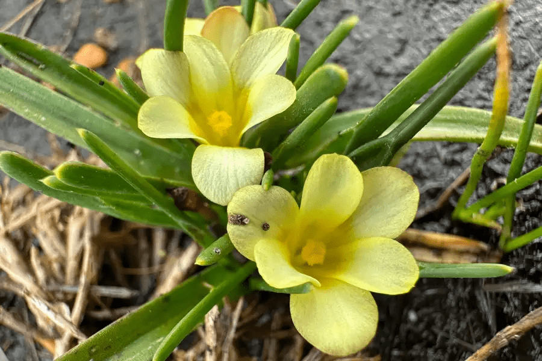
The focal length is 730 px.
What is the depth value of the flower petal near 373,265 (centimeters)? Looks like 11.9 cm.
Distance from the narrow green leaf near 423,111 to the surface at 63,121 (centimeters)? I'd say 7.4 cm.
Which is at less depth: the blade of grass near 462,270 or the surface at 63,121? The blade of grass near 462,270 is nearer.
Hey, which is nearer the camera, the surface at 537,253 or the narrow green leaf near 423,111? The nearer one is the narrow green leaf near 423,111.
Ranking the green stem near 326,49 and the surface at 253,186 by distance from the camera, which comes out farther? The green stem near 326,49, by depth.
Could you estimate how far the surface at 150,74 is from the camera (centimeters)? Somewhere near 13.0 cm.
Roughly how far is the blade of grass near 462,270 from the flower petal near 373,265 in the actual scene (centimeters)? Best guess: 1.6 cm.
